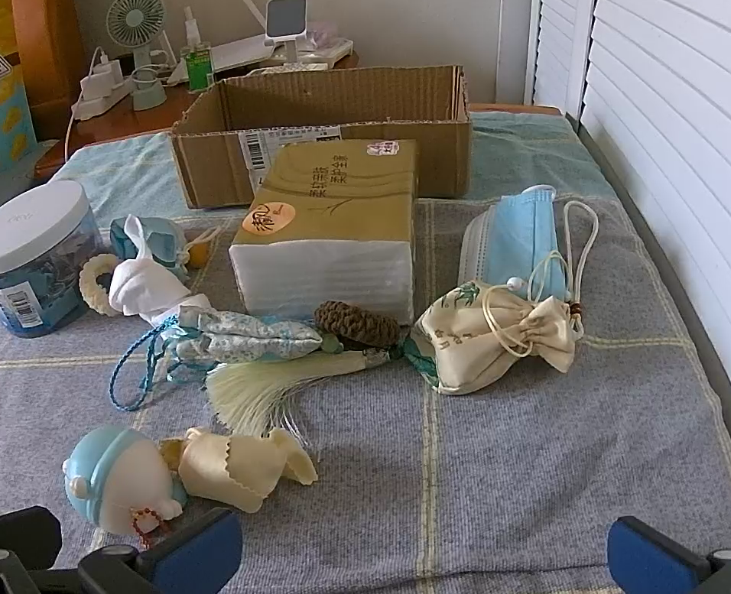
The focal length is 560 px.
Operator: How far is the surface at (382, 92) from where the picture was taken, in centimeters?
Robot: around 50.0 centimeters
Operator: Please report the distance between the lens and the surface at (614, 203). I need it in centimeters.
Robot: around 40.6 centimeters
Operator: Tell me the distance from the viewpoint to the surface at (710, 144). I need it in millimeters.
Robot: around 295 millimeters
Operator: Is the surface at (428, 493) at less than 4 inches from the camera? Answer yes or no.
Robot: no
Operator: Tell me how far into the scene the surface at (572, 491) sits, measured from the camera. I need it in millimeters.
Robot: around 221 millimeters
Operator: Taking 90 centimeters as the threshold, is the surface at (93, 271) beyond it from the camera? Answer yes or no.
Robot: no
